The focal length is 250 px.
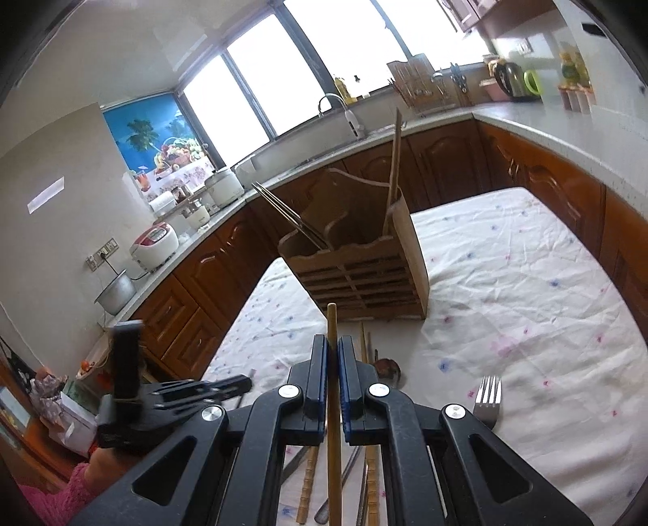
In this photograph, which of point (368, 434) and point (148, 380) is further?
point (148, 380)

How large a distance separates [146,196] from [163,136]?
65.4 centimetres

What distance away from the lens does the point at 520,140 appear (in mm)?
447

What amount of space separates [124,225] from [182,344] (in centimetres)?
97.3

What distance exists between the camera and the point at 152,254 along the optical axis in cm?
109.0

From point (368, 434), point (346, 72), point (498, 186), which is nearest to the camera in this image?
point (368, 434)

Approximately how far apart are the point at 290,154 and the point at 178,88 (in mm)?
1542

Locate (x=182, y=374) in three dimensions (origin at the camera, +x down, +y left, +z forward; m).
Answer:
(0.461, 0.700, 0.980)

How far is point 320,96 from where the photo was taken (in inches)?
61.83

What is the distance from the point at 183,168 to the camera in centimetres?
180.1

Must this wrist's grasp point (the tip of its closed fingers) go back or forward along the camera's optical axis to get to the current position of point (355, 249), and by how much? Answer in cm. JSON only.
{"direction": "forward", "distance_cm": 12.4}

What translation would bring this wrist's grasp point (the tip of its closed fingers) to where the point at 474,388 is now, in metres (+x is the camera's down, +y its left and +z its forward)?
(0.065, -0.132, 0.054)

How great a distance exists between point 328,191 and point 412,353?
0.212 metres

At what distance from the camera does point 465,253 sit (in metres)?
0.326

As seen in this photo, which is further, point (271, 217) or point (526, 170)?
point (271, 217)

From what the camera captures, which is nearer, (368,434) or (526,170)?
(368,434)

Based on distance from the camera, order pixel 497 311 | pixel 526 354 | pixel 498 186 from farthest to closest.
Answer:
pixel 498 186 → pixel 497 311 → pixel 526 354

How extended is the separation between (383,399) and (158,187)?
2206 mm

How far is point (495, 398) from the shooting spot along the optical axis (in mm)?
163

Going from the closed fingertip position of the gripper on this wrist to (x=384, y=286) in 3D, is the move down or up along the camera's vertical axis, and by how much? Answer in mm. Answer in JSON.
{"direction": "up", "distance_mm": 27}

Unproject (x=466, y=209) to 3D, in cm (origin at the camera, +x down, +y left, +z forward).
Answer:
(-13.0, -26.2, 41.1)

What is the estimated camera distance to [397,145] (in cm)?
22.6

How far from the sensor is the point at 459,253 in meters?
0.331

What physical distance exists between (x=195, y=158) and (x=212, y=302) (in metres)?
1.591

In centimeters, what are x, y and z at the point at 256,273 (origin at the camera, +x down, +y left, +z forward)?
(-2.8, 45.7, 153.0)

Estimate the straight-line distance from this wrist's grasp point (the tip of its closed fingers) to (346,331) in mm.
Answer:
202

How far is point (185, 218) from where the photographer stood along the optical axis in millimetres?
1526
